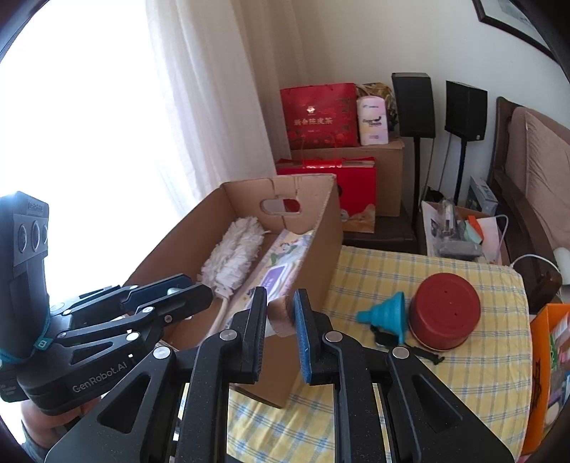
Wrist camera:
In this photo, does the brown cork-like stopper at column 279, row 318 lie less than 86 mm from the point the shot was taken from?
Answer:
No
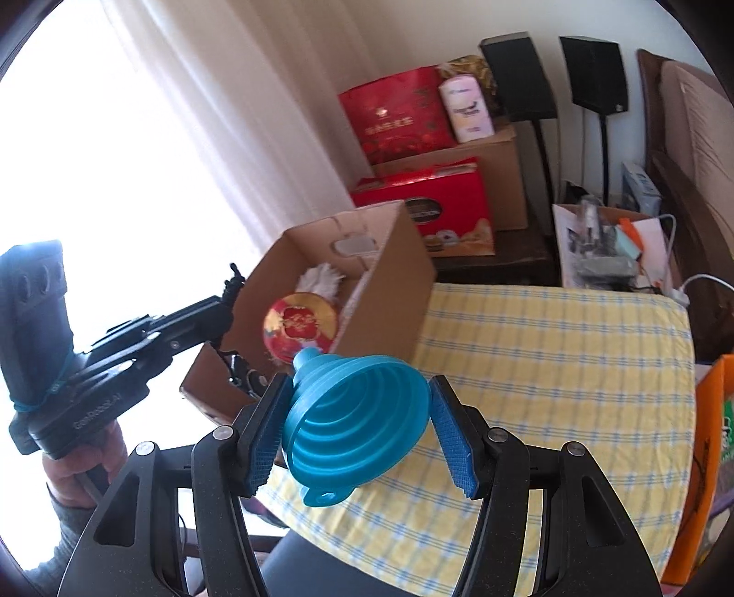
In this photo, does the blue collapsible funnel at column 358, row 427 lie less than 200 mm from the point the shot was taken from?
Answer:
Yes
